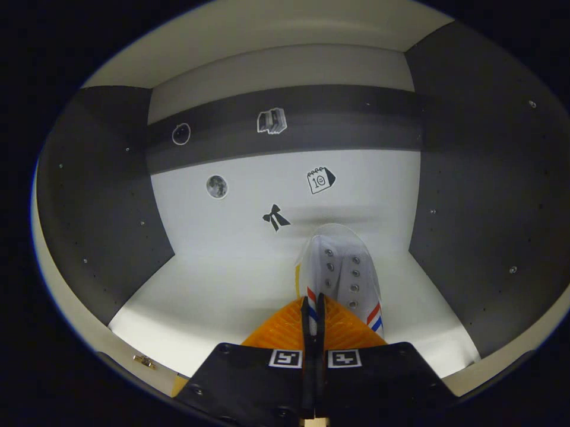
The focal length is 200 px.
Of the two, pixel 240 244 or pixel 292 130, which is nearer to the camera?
pixel 292 130

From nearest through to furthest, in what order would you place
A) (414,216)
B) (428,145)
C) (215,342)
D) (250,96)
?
(215,342) < (428,145) < (250,96) < (414,216)

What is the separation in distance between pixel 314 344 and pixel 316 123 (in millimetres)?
282

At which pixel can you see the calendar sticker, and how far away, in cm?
(320, 179), 27.7 cm

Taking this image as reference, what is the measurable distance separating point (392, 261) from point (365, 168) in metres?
0.194

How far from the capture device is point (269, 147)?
267 millimetres

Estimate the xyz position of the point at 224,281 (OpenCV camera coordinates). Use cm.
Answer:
(-11.0, 13.1, 29.7)

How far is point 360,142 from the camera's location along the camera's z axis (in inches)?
9.57

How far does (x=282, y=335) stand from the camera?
0.085 metres

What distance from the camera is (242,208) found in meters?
0.314

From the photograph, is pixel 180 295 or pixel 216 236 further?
pixel 216 236

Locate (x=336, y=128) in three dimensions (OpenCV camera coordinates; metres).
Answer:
(0.070, -0.140, 0.240)

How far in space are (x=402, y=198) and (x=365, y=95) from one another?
0.199 m

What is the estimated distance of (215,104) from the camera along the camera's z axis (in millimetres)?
245

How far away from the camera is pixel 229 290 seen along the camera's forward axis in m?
0.274

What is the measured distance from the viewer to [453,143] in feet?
0.464

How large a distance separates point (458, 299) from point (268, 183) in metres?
0.327

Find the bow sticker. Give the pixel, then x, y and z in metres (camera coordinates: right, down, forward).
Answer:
[275,218], at (-0.015, 0.009, 0.313)

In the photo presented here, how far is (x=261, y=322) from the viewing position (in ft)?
0.680
